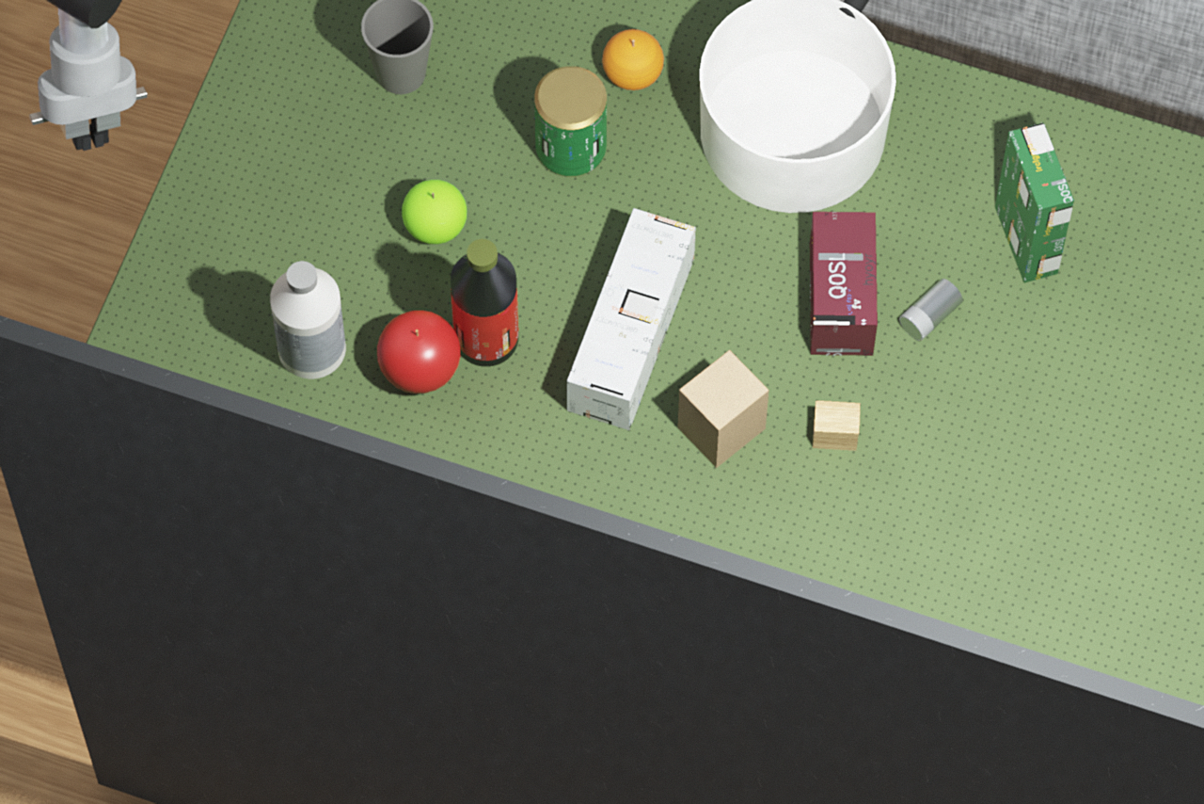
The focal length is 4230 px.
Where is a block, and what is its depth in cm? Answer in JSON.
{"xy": [836, 426], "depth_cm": 424.9}
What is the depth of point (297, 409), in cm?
430.2
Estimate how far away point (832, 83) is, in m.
4.46
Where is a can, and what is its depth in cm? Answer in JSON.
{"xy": [570, 120], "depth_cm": 431.8}
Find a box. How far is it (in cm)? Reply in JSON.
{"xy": [843, 283], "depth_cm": 428.2}
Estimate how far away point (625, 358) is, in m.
4.25
